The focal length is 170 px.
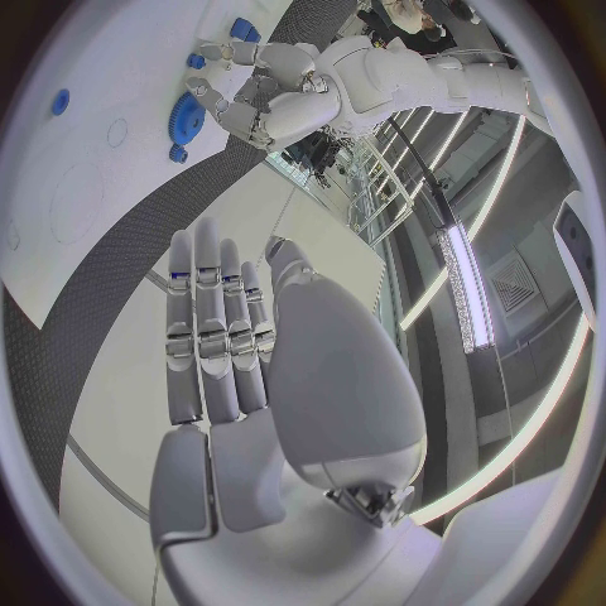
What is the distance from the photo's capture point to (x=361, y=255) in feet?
3.792

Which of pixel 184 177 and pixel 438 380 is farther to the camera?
pixel 438 380

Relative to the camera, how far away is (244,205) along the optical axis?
1.006m

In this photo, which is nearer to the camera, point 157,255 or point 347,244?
point 157,255

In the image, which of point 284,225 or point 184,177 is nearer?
point 184,177

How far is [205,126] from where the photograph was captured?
0.590 feet

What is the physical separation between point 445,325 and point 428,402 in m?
0.724

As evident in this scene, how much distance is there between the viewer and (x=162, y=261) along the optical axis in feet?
2.722

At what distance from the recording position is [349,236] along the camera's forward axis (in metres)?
1.121

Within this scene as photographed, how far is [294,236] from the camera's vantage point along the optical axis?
3.495 ft

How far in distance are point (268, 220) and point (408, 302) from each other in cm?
197.0

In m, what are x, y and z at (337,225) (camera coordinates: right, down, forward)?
(0.277, -0.425, 1.103)

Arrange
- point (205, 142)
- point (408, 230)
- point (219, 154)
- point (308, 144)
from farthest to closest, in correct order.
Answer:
1. point (408, 230)
2. point (308, 144)
3. point (219, 154)
4. point (205, 142)

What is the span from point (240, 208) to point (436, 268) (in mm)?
2292

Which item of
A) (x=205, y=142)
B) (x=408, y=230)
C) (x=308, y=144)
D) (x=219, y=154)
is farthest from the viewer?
(x=408, y=230)

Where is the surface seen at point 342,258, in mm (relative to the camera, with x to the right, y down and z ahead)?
(311, -244, 1125)

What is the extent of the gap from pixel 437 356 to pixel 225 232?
2.271 meters

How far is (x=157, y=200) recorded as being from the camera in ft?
0.574

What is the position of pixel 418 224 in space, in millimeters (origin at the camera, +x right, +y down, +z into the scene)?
(1919, -998, 2183)

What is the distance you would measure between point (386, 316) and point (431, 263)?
86.9 centimetres

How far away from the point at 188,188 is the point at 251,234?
32.24 inches

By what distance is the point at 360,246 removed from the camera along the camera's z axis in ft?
3.756

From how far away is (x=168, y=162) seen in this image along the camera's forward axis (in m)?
0.156
